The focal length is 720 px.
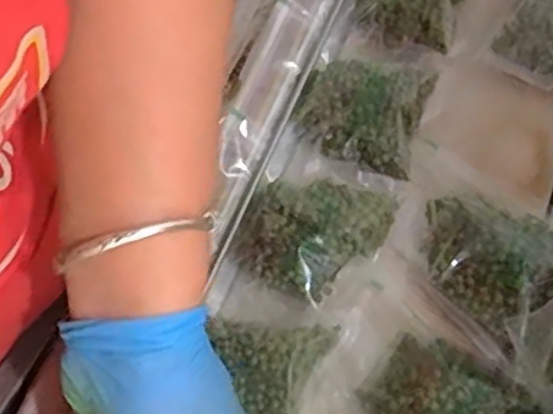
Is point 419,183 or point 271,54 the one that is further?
point 271,54

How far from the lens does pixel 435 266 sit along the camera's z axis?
414mm

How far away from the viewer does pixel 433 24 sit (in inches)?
18.52

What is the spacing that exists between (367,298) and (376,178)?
74mm

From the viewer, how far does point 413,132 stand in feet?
1.51

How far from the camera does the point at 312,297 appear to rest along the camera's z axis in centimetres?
40.7

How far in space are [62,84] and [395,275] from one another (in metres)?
0.23

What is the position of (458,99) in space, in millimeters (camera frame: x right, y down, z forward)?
(118, -70, 466)

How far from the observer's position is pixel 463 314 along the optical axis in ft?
1.31

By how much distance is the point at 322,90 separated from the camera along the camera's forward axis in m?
0.46

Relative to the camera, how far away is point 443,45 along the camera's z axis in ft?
1.54

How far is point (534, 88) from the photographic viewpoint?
46.9cm

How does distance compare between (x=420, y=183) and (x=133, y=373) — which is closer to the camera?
(x=133, y=373)

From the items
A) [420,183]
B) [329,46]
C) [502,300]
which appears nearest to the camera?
[502,300]

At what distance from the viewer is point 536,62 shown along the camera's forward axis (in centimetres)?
46.7

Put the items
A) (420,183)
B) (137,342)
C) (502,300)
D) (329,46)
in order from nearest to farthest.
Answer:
1. (137,342)
2. (502,300)
3. (420,183)
4. (329,46)

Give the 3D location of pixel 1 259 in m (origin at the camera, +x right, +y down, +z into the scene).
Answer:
(-0.133, 0.026, 0.356)

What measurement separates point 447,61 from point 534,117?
6.7 centimetres

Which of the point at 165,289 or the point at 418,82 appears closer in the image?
the point at 165,289

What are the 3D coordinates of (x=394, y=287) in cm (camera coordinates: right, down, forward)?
(7.0, 4.8, 42.3)

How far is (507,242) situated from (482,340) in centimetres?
5.6

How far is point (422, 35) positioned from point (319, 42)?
0.07 m

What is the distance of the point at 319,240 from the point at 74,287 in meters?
0.15
